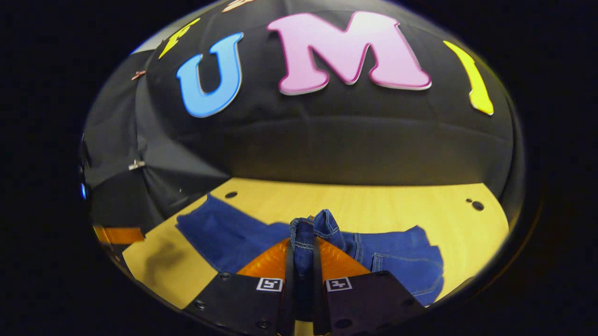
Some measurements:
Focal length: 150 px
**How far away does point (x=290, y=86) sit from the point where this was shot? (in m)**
0.338m

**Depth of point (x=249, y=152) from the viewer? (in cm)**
52.2cm

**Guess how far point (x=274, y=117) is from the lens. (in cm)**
40.8cm

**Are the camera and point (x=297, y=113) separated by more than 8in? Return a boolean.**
true

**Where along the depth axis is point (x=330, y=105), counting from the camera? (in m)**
0.341m

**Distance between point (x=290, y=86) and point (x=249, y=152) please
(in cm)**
30.0cm

